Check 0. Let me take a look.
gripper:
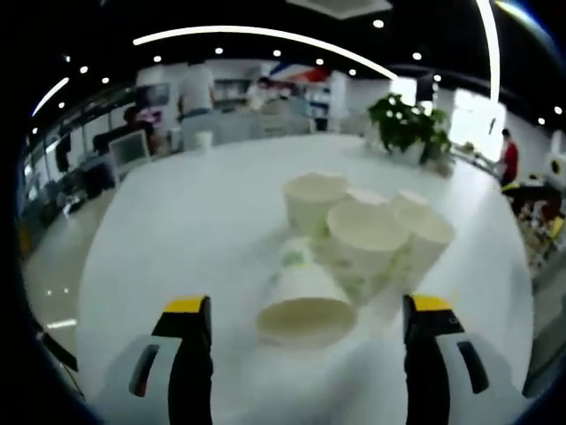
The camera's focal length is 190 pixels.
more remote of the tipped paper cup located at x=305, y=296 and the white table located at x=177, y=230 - the white table
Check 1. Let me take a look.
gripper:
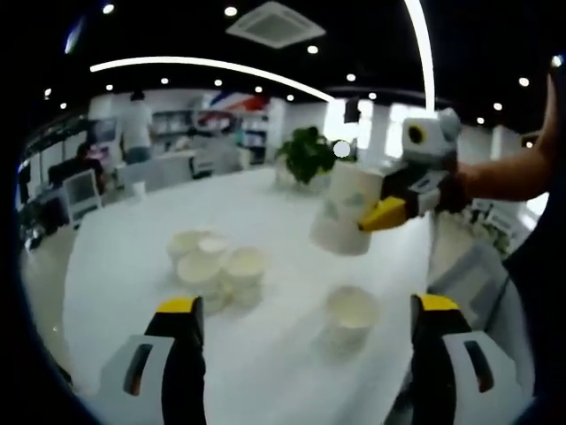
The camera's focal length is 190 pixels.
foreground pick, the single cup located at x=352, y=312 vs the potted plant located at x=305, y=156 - the single cup
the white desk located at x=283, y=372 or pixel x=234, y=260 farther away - pixel x=234, y=260
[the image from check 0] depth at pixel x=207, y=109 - 171 cm
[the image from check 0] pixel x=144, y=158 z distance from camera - 133 cm
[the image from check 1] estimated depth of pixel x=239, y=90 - 449 cm
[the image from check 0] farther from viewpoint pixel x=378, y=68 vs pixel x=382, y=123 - pixel x=378, y=68
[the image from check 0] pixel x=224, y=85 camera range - 349 cm
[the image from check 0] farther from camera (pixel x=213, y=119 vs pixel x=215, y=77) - pixel x=215, y=77
